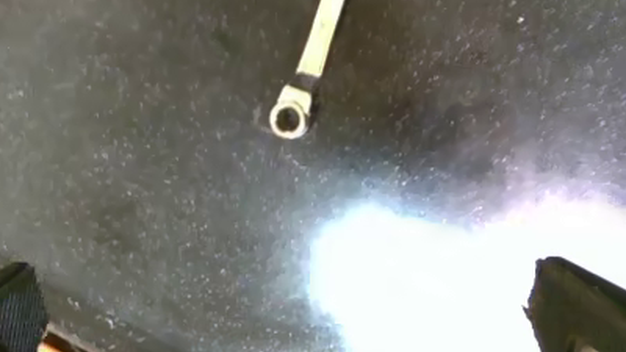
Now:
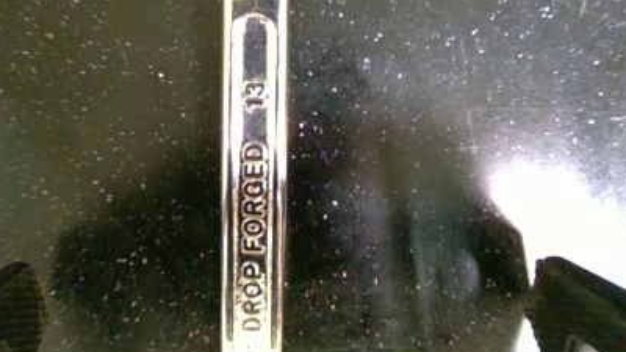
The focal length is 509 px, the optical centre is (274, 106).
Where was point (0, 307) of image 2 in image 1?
on the gripper
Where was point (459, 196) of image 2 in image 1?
out of view
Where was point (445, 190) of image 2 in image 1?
out of view
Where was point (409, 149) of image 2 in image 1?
out of view
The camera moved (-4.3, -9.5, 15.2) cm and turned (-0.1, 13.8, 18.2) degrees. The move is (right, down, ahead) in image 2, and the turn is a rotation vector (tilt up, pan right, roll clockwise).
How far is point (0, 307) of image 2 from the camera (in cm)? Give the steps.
In image 1: it moves with the camera, so can't triangulate
Depth by eye ≈ 8.8 cm
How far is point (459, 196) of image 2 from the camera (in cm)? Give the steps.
In image 1: out of view, so can't triangulate
Depth by eye ≈ 10.1 cm
